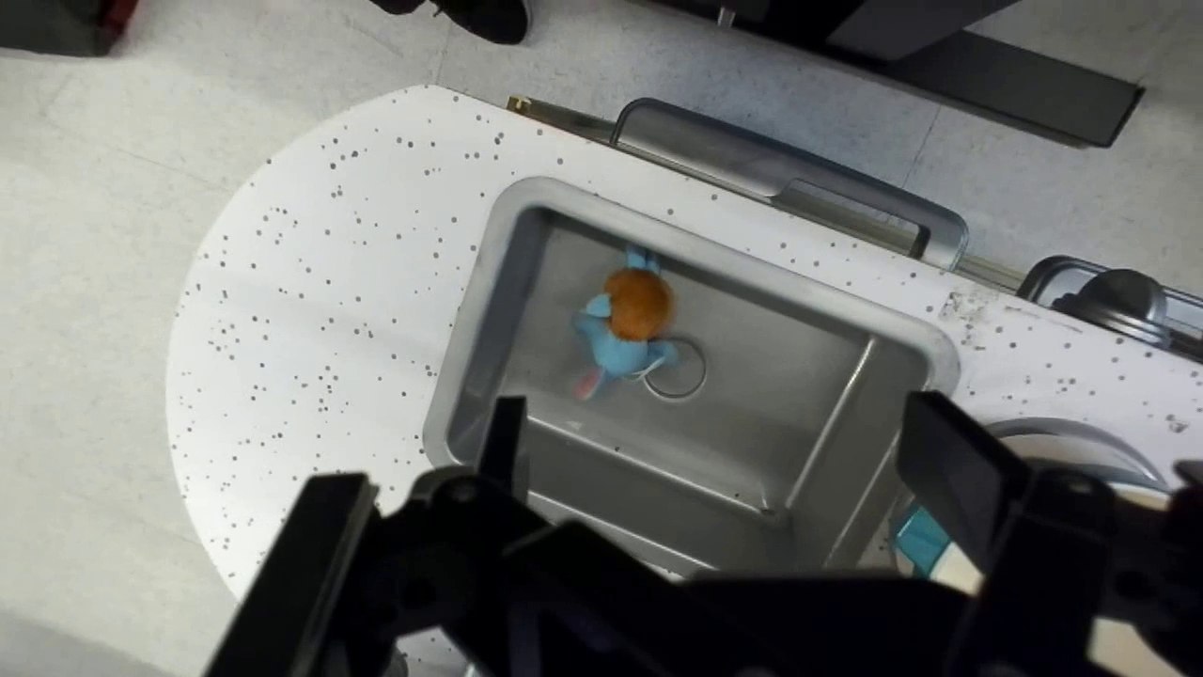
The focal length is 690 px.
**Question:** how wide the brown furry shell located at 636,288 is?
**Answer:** 3.8 centimeters

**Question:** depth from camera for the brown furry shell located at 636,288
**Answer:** 42.3 centimeters

